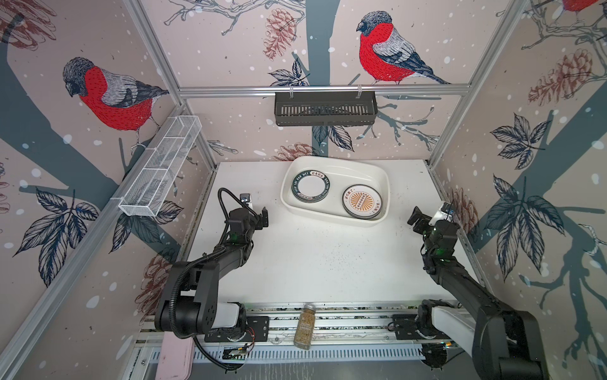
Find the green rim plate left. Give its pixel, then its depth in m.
(311, 186), 1.106 m
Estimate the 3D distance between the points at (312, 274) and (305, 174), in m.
0.47
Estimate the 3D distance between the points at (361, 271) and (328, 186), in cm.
40.3
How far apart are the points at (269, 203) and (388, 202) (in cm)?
52.8
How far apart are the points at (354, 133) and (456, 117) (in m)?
0.45
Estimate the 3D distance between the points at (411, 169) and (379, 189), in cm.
24.8
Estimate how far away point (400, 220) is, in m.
1.02
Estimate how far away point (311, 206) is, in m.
1.05
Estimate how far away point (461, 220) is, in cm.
103.9
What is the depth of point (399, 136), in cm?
116.0
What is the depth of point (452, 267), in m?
0.62
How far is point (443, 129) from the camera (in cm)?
111.0
